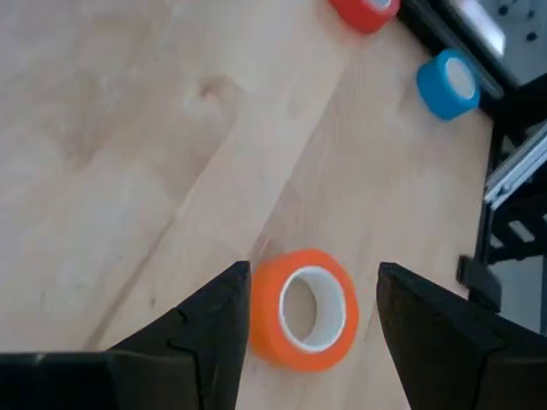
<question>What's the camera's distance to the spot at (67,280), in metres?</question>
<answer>0.159</answer>
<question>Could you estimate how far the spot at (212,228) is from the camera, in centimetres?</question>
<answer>20.0</answer>
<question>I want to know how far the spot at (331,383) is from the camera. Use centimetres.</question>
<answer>21.0</answer>
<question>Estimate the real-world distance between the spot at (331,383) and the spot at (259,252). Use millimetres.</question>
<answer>86</answer>
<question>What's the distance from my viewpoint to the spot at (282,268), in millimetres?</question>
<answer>188</answer>
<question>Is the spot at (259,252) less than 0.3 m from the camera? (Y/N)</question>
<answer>Y</answer>
